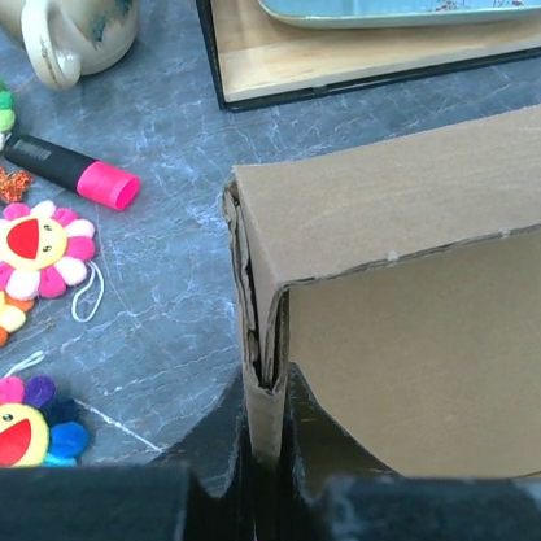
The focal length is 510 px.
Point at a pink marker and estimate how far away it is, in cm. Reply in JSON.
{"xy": [69, 171], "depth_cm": 33.1}
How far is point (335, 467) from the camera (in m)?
0.080
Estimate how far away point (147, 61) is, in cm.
39.2
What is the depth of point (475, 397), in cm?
17.6
